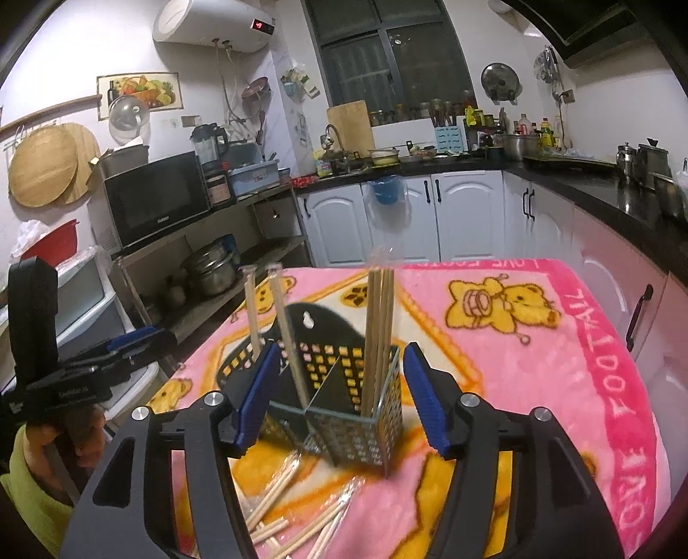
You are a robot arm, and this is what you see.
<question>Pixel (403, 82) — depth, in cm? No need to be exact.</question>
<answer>158 centimetres.</answer>
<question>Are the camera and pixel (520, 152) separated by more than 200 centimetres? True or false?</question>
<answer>False.</answer>
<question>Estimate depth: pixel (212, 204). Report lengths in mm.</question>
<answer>1075 millimetres.</answer>
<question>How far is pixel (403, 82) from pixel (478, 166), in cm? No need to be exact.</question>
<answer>105 centimetres.</answer>
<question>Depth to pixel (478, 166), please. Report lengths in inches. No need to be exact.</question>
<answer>46 inches.</answer>
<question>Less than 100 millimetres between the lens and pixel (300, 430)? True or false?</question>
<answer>False.</answer>
